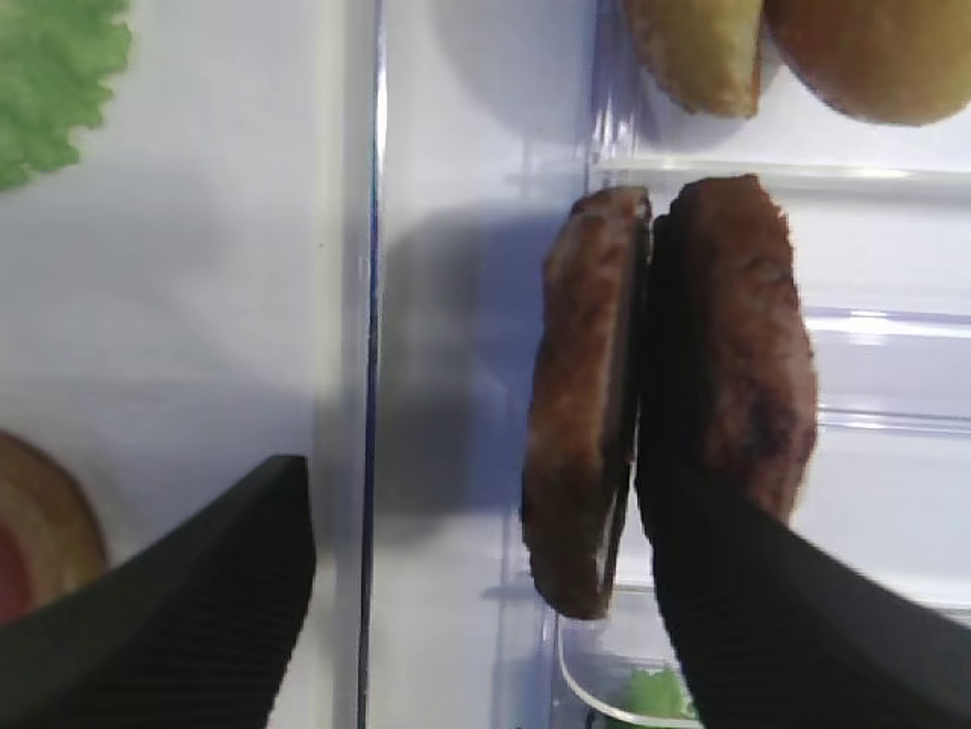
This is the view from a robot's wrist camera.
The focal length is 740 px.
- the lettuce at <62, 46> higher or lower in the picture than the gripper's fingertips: Higher
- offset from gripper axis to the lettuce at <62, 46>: Left by 11.1 centimeters; up by 6.8 centimeters
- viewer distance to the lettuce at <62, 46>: 19.6 centimeters
